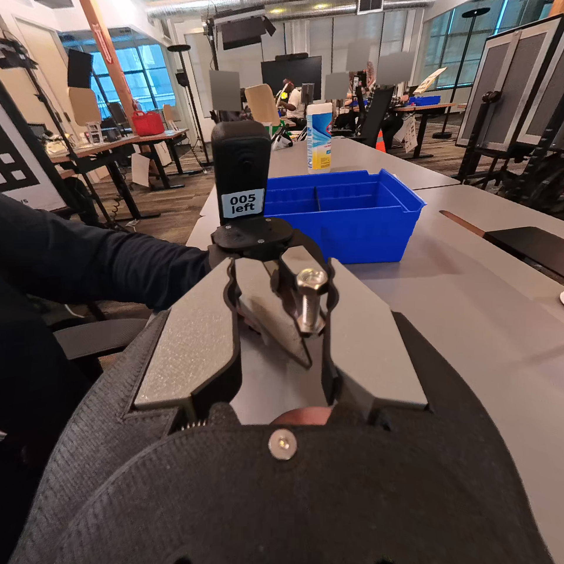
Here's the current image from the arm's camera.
depth to the spot at pixel x=485, y=225 (m) ... 0.47
sensor-to-blue divided bin @ x=352, y=231 distance (m) ... 0.36
front-most of the spot at pixel x=163, y=238, the wipes canister @ x=318, y=137 ... wipes canister @ x=318, y=137
